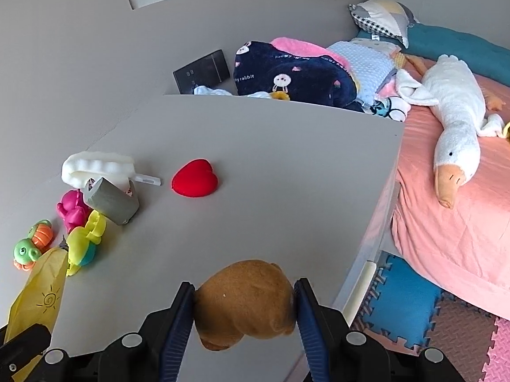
Question: the red heart located at [196, 180] how wide
Answer: 4.4 centimetres

Question: How much distance lies between the white goose plush located at [448, 81] and the red heart located at [196, 180], point to point?
Answer: 97.5 centimetres

Question: camera to the red heart located at [196, 180] distance pls
Answer: 26.6 centimetres

Question: What distance separates the white goose plush located at [448, 81] from the camera?
Answer: 65.9 centimetres

